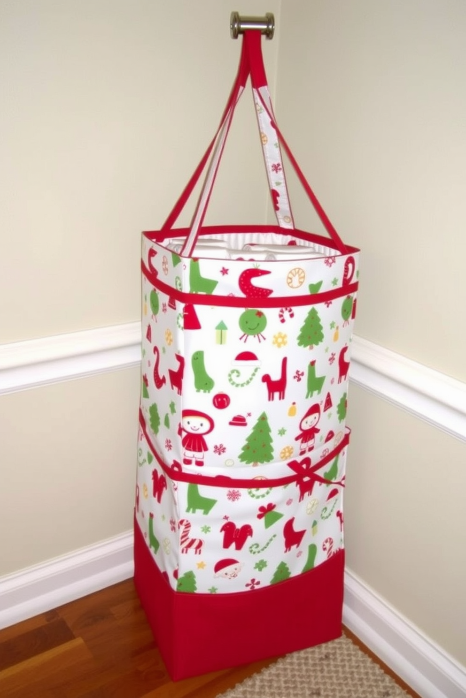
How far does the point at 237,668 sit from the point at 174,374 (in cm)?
72

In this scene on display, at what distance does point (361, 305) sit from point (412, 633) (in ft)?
2.40

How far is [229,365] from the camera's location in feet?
3.43

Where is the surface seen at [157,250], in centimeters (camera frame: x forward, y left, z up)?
(110, 14, 18)

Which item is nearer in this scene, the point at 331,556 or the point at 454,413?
the point at 454,413

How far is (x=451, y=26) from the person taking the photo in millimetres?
1005

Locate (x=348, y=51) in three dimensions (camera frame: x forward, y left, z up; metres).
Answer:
(1.21, -0.24, 0.61)

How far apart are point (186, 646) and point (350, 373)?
679 mm

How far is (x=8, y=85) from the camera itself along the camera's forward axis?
42.9 inches

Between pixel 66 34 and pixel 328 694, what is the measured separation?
145 cm

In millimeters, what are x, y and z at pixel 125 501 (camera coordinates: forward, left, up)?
(1537, 279, -397)

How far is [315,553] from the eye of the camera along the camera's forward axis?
128cm

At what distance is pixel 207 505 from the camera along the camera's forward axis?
1.13 meters

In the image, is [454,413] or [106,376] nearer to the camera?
[454,413]

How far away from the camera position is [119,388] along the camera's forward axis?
1426 mm

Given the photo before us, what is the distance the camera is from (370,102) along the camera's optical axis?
118 centimetres

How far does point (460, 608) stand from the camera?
3.88 feet

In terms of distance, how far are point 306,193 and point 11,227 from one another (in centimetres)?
66

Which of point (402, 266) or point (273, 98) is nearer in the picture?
point (402, 266)

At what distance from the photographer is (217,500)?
1129 mm

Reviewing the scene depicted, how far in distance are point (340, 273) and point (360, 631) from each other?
2.92ft
